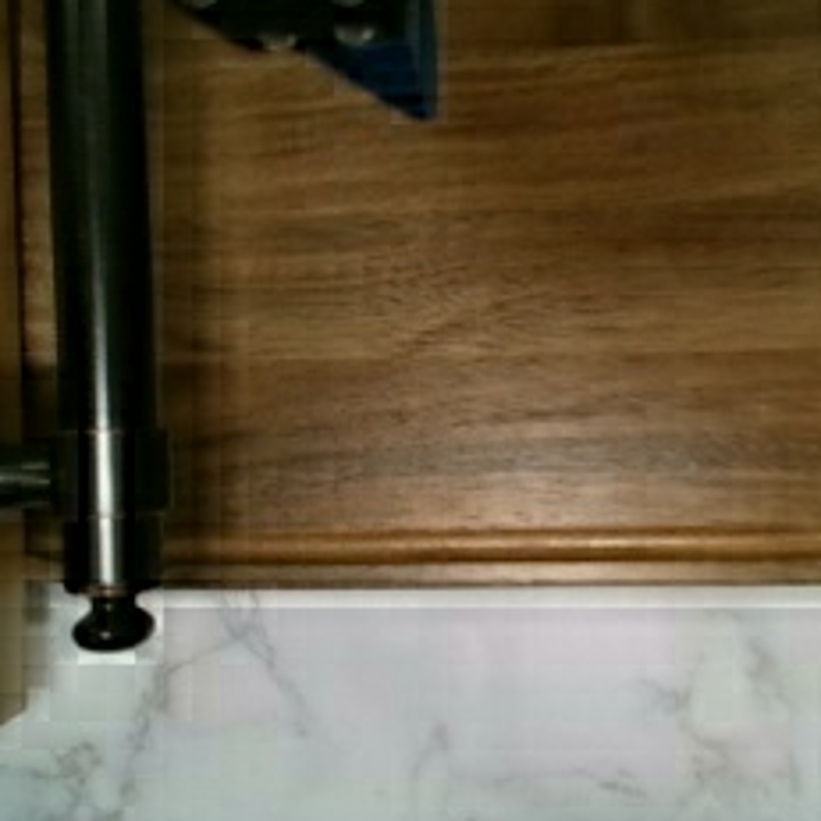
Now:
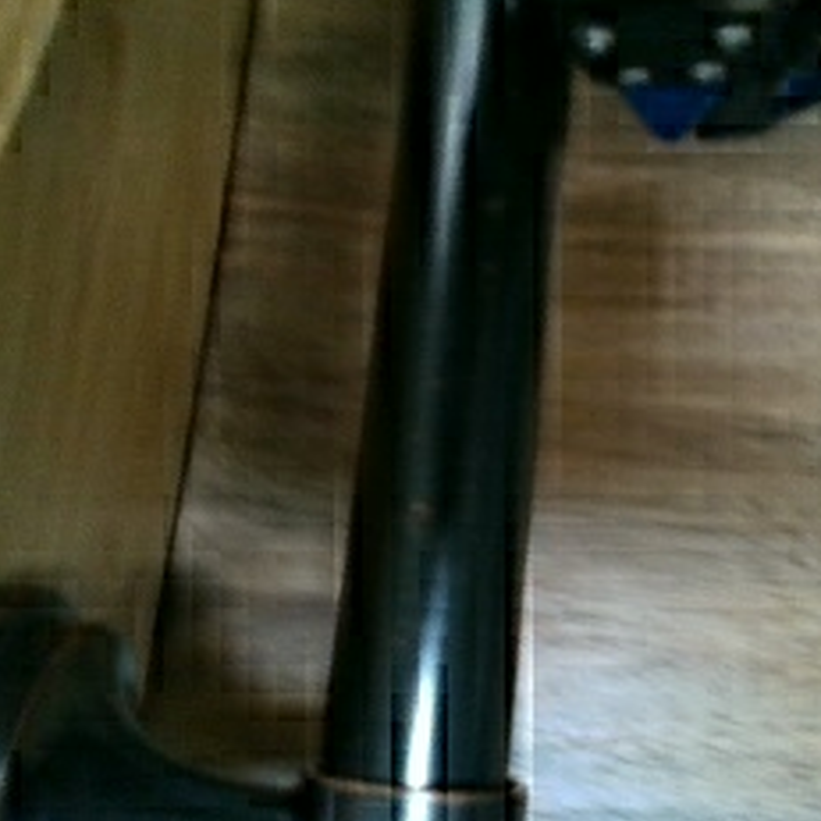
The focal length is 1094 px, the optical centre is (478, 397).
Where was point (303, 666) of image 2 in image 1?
hidden
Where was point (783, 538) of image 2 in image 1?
[385, 286]
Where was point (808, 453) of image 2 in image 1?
[397, 232]
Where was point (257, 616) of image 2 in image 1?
hidden
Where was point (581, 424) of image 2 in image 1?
[256, 233]
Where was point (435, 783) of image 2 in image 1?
[110, 424]
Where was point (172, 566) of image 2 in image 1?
[27, 355]
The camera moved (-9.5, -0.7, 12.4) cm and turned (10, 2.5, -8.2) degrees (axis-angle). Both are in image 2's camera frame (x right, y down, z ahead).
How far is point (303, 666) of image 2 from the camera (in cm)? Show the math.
Match in image 1: hidden, so can't triangulate
Depth ≈ 19.1 cm
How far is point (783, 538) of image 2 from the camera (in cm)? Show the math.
Match in image 1: (385, 286)
Lens distortion: small
With the camera's turn undone = (385, 286) rotated by (-10, -2.5, 8.2) degrees = (340, 461)
Disparity in x = 340 - 783 = -443 px
Pixels from centre = 340 - 478 = -138 px
Depth = (focal length · move right - pixels from centre · move ahead) / disparity = (1094 · (-9.5) - (-138) · 12.4) / (-443) = (-10393 - (-1711.2)) / (-443) = -8681.8 / (-443) = 19.6 cm
